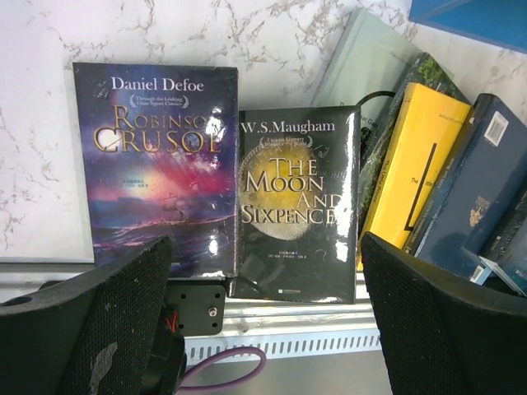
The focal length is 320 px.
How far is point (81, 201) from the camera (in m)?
0.34
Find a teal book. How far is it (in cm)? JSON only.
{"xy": [372, 57], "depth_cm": 36.0}
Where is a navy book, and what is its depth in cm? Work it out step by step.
Location: (158, 125)
Opposite edges: (85, 169), (236, 169)
Apparent span = 236 - 85 = 151 px
Real span ≈ 14.8 cm
Distance = focal length · real span / apparent span = 320 · 14.8 / 151 = 31.4 cm
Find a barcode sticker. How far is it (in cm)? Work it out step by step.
Location: (498, 123)
Opposite edges: (490, 142), (502, 115)
Apparent span = √((502 - 490)² + (142 - 115)²) = 30 px
Real span ≈ 3.3 cm
Distance = focal length · real span / apparent span = 320 · 3.3 / 30 = 35.2 cm
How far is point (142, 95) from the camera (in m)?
0.30
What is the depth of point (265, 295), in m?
0.38
